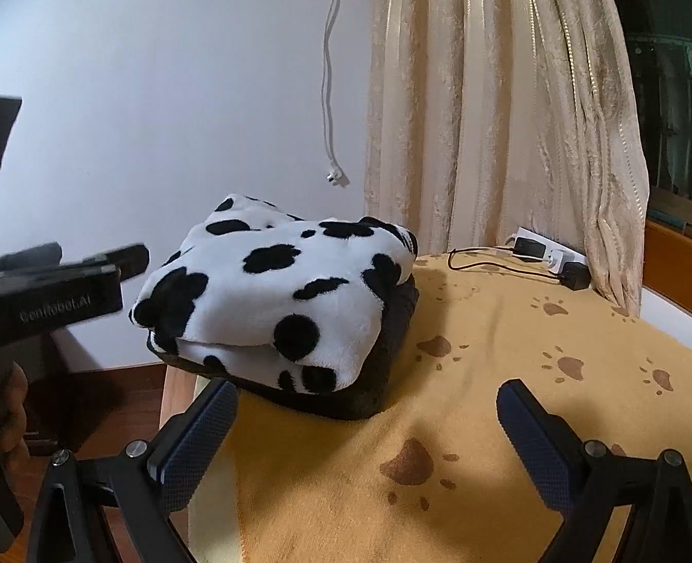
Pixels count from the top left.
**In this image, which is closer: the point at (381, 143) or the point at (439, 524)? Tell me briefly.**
The point at (439, 524) is closest.

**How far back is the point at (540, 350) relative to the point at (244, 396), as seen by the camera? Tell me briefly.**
5.8 centimetres behind.

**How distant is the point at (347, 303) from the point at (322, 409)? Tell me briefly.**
Roughly 9.5 centimetres.

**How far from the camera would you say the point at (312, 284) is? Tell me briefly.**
Looks like 25.1 centimetres.

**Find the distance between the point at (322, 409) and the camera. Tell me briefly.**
25.6 centimetres or so.

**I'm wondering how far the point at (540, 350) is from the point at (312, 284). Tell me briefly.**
roughly 29.3 centimetres

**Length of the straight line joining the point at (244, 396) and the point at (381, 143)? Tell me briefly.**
Straight line: 97.5 centimetres.

